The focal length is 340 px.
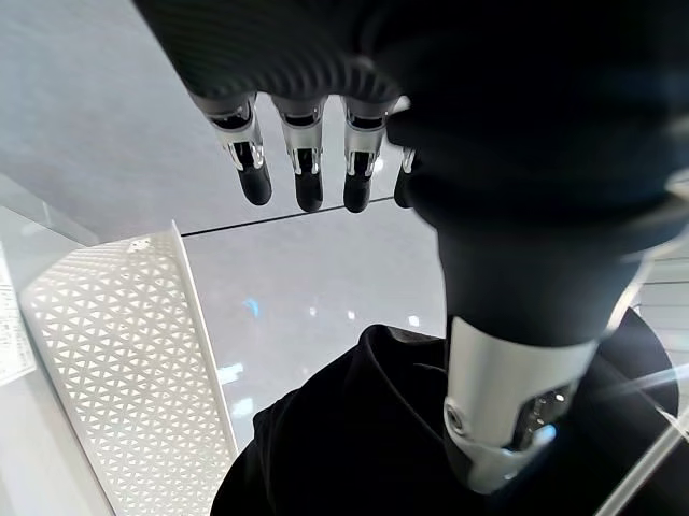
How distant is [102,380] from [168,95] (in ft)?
2.148

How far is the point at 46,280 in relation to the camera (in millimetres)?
310

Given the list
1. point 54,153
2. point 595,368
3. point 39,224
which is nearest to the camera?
point 595,368

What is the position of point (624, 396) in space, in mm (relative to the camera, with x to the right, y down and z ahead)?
(93, 41, 114)

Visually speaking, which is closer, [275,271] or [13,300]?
[13,300]

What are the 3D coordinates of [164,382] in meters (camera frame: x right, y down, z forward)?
(-0.195, 0.111, 0.352)

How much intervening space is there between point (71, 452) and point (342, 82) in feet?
1.296

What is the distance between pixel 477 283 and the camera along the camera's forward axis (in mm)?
68

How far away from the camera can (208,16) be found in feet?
0.204

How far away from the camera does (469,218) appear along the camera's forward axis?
61mm

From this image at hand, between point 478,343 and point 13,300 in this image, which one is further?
point 13,300

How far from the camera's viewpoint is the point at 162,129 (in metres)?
0.718

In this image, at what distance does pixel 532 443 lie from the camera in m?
0.088

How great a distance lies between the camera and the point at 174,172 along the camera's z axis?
0.721 metres

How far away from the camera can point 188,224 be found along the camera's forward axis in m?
0.725

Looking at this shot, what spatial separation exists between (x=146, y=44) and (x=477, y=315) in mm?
940

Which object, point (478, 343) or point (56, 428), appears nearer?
point (478, 343)

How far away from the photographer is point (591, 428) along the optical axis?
0.336ft

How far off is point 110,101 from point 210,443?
2.288 ft

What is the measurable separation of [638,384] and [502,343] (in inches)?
2.67

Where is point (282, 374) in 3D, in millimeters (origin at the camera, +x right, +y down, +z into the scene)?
(-162, 233, 793)

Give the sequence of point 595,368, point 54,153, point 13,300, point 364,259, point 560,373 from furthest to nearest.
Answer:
point 364,259, point 54,153, point 13,300, point 595,368, point 560,373

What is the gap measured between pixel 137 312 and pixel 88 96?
600mm
